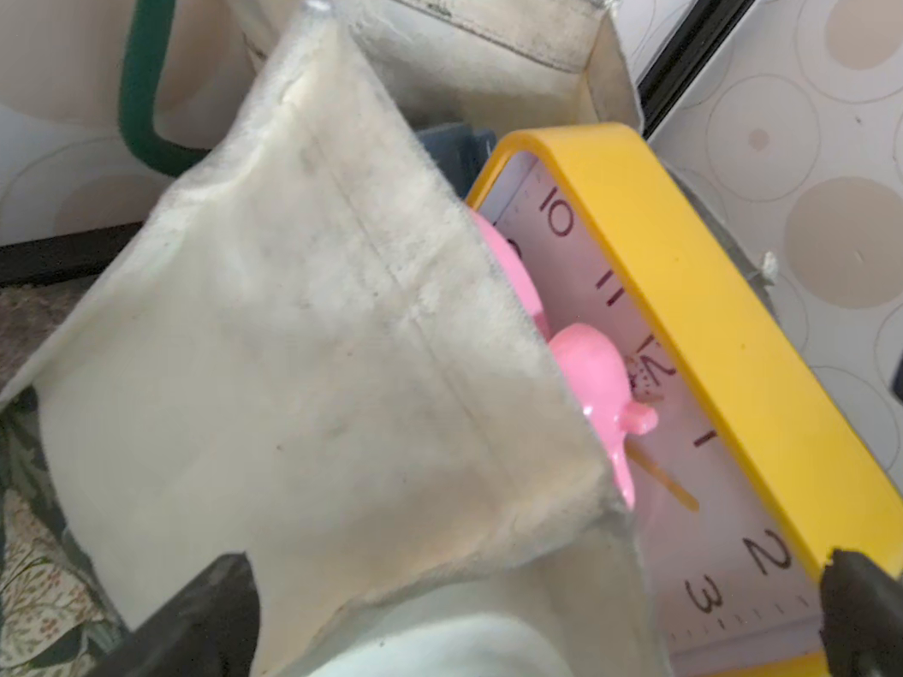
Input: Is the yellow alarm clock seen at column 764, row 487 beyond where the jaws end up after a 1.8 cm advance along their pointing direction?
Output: yes
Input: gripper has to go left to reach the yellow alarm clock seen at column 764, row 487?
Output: no
